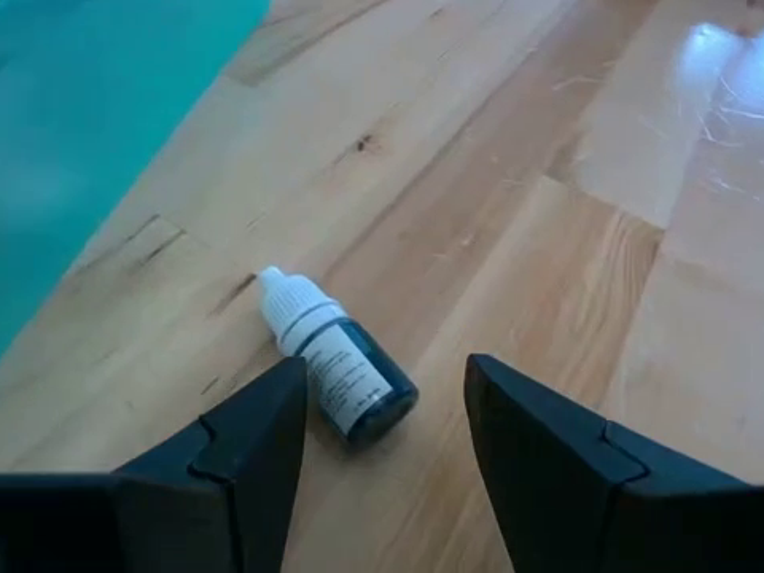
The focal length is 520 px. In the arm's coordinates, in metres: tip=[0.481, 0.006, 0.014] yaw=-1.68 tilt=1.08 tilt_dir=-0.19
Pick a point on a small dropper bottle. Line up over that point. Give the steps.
Small dropper bottle: at (365, 387)
Where the gripper would land: (389, 381)
Error right in the picture ~ -0.006 m
Error up in the picture ~ -0.004 m
Picture right, in the arm's axes = (cos(yaw), sin(yaw)) = (cos(-1.68), sin(-1.68)) = (-0.109, -0.994)
Picture up, in the arm's axes = (-sin(yaw), cos(yaw)) = (0.994, -0.109)
Move = error right * picture right + error up * picture up = -0.006 * (-0.109, -0.994) + (-0.004) * (0.994, -0.109) = (-0.003, 0.006) m
Goal = tip + move = (0.481, 0.006) + (-0.003, 0.006) = (0.478, 0.012) m
Distance to move = sqrt((-0.003)**2 + 0.006**2) = 0.007 m
Lined up before the move (within 0.02 m)? 0.007 < 0.02, so yes
